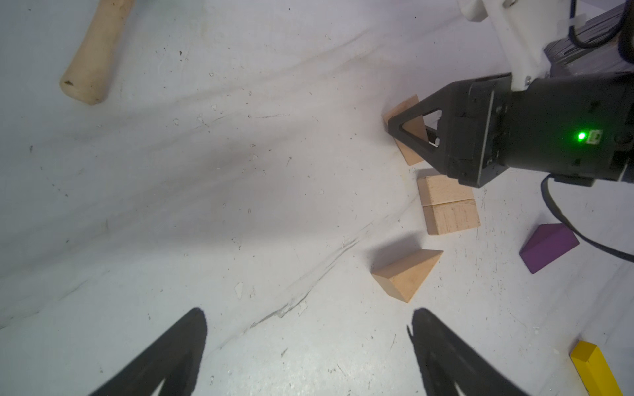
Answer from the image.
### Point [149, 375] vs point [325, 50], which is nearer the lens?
Point [149, 375] is closer to the camera.

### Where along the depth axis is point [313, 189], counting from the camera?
21.3 centimetres.

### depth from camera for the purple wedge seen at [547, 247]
26.7 centimetres from the camera.

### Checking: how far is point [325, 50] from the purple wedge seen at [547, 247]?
About 34.0 centimetres, straight-line.

